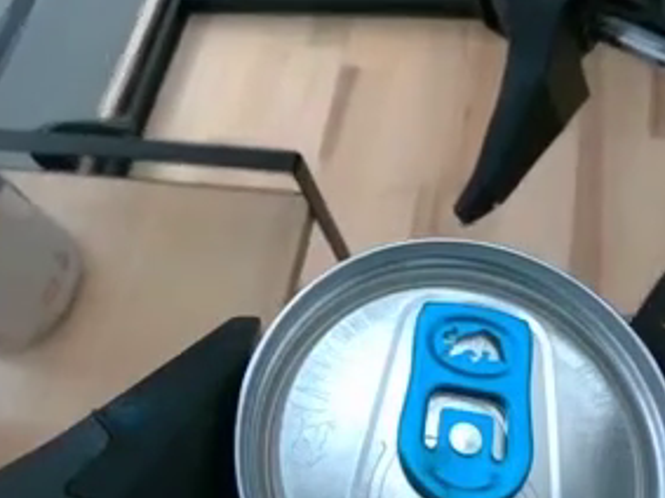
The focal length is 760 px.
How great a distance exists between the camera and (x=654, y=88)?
50.1 cm

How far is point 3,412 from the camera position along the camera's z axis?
0.335 meters

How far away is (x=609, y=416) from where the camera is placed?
0.089 metres

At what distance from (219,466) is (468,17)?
0.528 meters

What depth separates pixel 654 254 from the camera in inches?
17.77

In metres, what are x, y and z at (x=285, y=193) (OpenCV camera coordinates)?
(-0.021, -0.026, 0.353)

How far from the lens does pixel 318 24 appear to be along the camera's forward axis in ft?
1.958

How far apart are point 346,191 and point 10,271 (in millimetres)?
260

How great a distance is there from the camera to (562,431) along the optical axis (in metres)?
0.088

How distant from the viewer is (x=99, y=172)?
0.387 meters

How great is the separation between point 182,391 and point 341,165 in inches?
18.01

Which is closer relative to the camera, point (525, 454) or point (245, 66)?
point (525, 454)

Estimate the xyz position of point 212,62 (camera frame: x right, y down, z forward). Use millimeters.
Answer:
(-94, -148, 604)

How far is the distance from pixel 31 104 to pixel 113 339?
1.686m

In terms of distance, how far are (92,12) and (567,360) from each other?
6.798 feet

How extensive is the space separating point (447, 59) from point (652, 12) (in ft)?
1.061

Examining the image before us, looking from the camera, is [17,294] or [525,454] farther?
[17,294]

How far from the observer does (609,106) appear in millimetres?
503

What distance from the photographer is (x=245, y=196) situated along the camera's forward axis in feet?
1.171

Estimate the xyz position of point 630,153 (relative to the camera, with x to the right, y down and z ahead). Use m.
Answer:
(0.195, -0.062, 0.484)

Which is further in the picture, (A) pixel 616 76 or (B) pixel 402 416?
(A) pixel 616 76

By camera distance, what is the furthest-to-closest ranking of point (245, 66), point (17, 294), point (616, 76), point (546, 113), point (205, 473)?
point (245, 66)
point (616, 76)
point (17, 294)
point (546, 113)
point (205, 473)

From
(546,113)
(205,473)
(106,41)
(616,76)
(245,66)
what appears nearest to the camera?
(205,473)
